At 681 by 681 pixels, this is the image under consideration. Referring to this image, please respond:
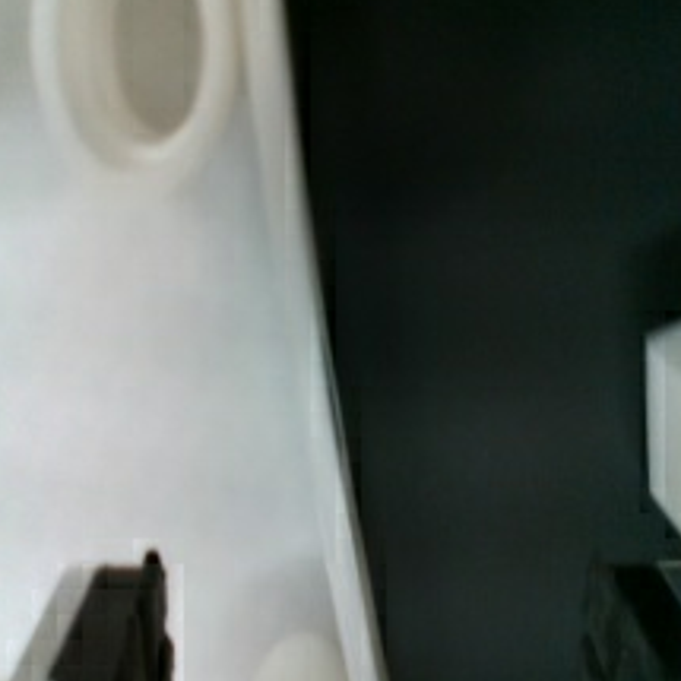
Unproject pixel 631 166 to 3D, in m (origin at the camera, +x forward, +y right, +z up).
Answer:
(0.135, 0.078, 0.026)

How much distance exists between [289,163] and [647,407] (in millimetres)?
112

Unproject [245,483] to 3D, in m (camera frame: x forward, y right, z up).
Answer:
(0.143, -0.027, -0.023)

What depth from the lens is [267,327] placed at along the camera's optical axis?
135 mm

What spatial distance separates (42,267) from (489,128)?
11.7 centimetres

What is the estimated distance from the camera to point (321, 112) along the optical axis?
126 millimetres

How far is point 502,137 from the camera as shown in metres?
0.131

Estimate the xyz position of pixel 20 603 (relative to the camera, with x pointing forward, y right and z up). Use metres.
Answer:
(0.142, -0.090, -0.042)

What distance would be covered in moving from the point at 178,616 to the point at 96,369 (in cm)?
4.6

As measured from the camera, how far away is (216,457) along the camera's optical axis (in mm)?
140

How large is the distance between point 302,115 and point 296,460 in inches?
2.13

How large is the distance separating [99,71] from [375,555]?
10.5cm

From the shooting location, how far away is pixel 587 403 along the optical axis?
14.7cm

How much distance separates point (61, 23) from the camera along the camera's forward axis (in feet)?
0.388

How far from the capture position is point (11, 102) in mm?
121

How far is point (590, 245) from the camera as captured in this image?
0.138m

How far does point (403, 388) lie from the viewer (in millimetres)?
142

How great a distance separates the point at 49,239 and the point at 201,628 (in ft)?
0.241
